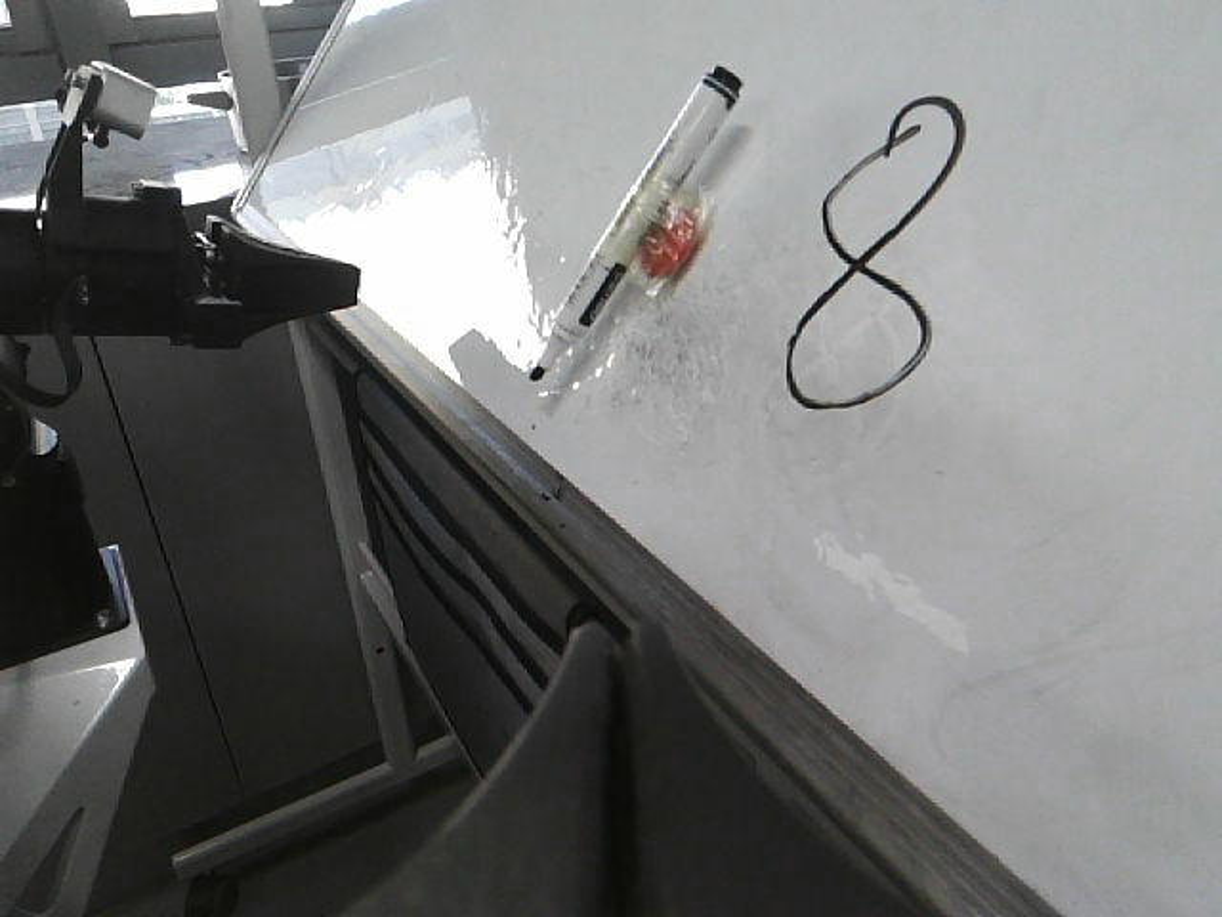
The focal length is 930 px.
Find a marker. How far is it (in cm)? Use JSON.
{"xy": [707, 109], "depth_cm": 34.9}
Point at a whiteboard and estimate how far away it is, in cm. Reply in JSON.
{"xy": [974, 554], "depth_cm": 23.7}
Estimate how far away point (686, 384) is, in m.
0.339
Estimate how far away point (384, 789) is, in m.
1.304
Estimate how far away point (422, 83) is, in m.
0.636
